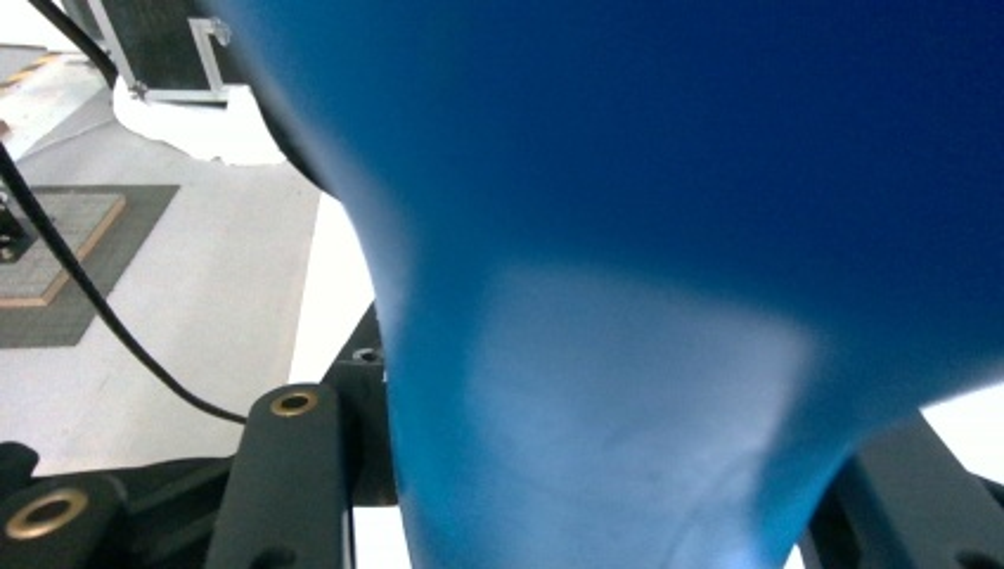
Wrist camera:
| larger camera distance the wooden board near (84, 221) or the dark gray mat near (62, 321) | the wooden board |
